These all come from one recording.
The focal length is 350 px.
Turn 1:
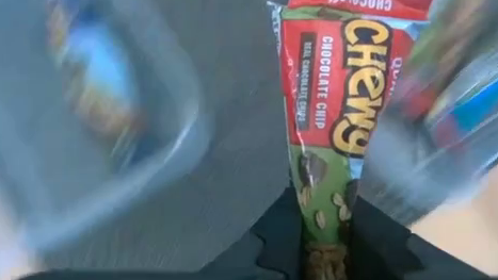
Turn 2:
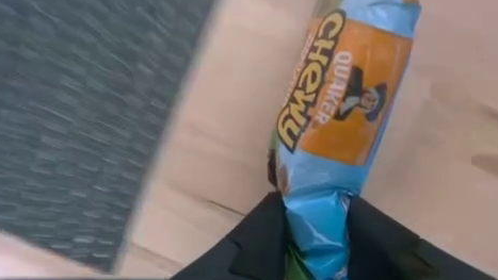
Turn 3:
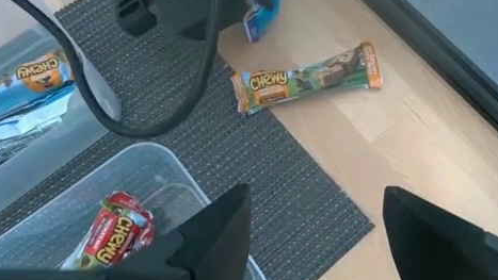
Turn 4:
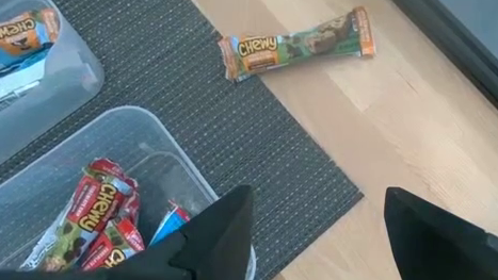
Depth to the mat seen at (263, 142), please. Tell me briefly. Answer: Depth: 30 centimeters.
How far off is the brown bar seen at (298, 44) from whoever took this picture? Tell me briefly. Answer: 30 centimeters, roughly.
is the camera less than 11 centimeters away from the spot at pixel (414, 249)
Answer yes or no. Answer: Yes.
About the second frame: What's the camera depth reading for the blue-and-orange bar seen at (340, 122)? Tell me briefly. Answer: The camera is 8 centimeters from the blue-and-orange bar seen at (340, 122).
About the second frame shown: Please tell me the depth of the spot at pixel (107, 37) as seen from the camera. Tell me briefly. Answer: Its depth is about 11 centimeters.
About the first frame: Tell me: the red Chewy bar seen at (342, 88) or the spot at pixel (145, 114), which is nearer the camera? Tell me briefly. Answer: The red Chewy bar seen at (342, 88) is in front.
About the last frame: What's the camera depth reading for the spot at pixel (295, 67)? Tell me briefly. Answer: Around 32 centimeters.
